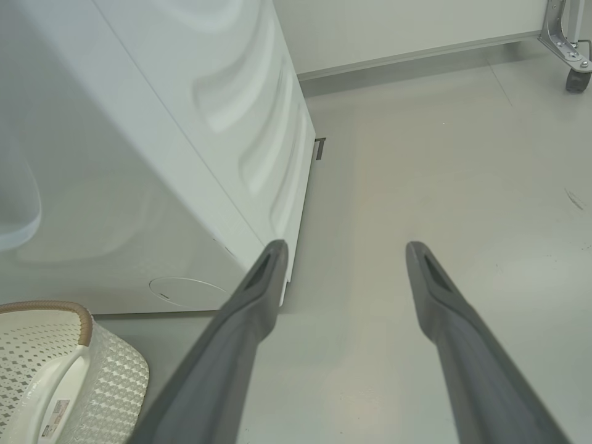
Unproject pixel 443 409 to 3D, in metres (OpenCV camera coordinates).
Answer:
(0.168, 0.217, 0.318)

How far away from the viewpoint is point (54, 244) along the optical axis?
1.211 feet

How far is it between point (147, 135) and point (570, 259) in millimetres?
530

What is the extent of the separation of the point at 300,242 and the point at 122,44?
391 mm

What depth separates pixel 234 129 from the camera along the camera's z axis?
38.1 cm

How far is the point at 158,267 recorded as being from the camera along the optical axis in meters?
0.387

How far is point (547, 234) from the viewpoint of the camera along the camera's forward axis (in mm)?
417

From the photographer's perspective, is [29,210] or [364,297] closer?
[29,210]

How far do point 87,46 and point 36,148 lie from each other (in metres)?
0.104

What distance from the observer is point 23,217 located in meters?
0.366

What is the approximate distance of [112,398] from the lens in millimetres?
389

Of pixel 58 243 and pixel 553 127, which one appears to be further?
pixel 553 127

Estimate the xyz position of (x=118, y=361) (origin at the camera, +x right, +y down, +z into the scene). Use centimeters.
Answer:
(-23.6, 18.5, 41.4)

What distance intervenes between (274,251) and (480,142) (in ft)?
2.132

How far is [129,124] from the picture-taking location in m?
0.241

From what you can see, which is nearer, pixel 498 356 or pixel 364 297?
pixel 498 356

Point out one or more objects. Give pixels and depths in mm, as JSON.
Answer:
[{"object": "caster", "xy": [575, 80], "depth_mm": 587}, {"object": "basket", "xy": [2, 363], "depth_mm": 494}]

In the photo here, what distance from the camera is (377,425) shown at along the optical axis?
0.331 meters
